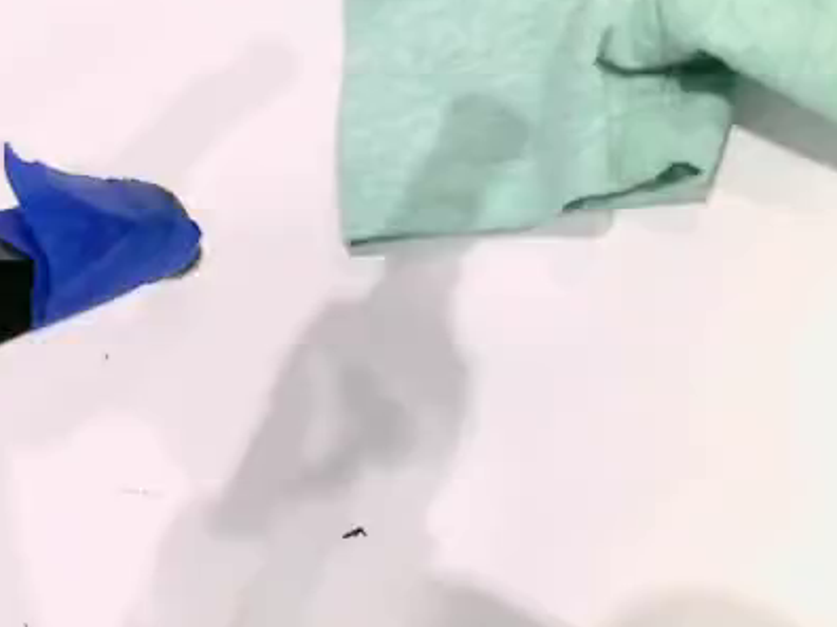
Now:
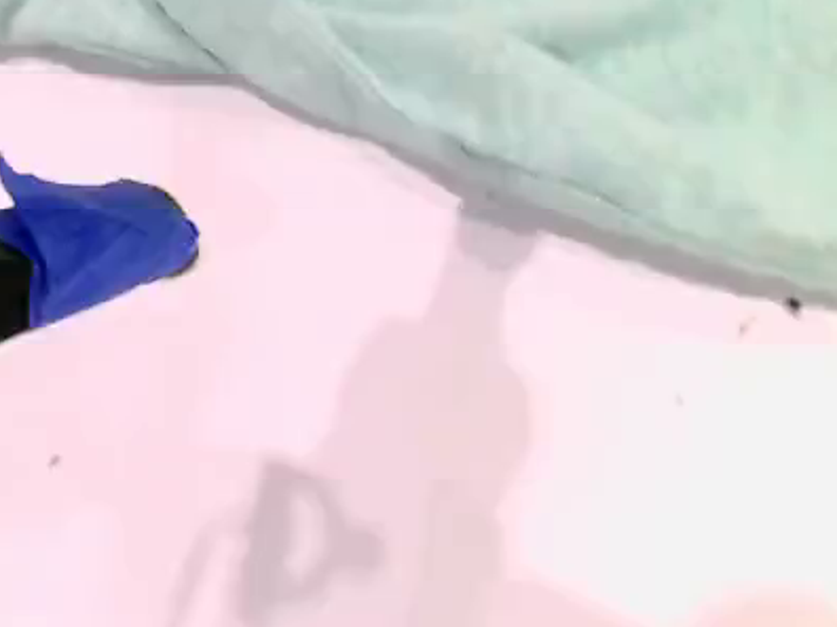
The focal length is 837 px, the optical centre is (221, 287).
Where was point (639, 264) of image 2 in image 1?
out of view
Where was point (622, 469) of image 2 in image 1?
out of view
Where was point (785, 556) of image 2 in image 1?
out of view
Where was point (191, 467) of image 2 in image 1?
out of view
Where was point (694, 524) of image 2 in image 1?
out of view
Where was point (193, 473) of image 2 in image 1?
out of view
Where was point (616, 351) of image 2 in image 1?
out of view
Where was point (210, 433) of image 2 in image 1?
out of view
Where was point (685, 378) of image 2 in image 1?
out of view
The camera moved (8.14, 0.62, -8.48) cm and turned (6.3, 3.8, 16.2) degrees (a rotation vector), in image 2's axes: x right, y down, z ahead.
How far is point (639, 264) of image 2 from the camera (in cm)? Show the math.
Same point in image 1: out of view, so can't triangulate
Depth ≈ 14.3 cm
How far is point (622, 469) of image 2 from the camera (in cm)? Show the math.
Same point in image 1: out of view, so can't triangulate
Depth ≈ 14.4 cm
